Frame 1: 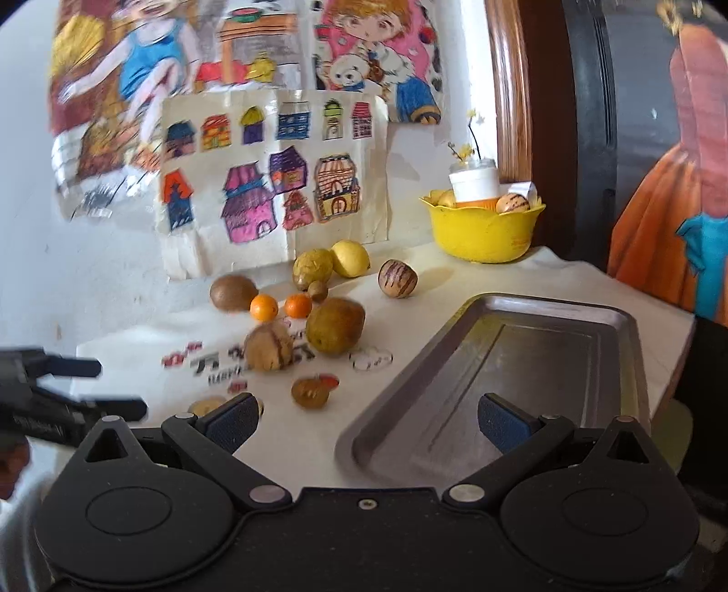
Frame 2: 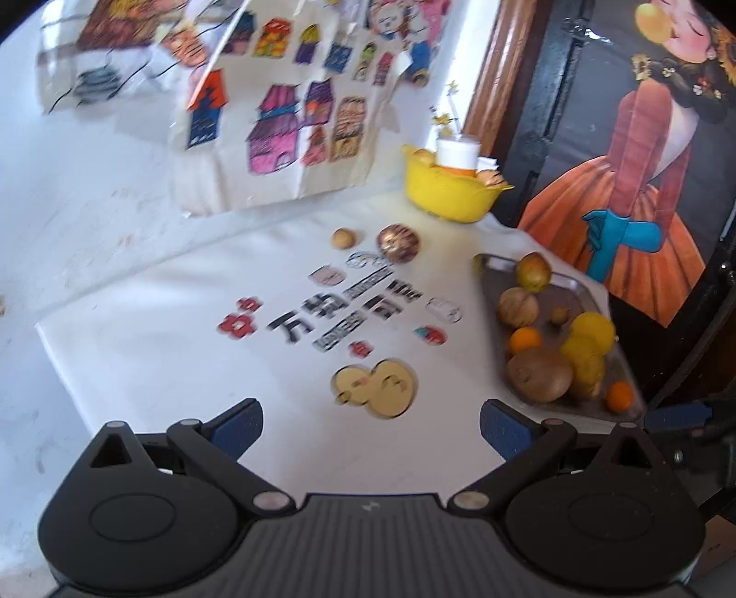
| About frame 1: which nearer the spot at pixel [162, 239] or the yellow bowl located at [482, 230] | spot at pixel [162, 239] |
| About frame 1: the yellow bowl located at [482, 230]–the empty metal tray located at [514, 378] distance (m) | 0.27 |
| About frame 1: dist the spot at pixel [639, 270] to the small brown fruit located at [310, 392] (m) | 0.74 |
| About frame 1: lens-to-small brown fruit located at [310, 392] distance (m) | 0.25 |
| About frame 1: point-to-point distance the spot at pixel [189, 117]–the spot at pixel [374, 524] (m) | 0.47 |
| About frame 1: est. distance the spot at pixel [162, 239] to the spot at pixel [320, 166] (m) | 0.25 |
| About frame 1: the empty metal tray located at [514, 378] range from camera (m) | 0.27 |
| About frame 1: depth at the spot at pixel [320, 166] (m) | 0.47 |
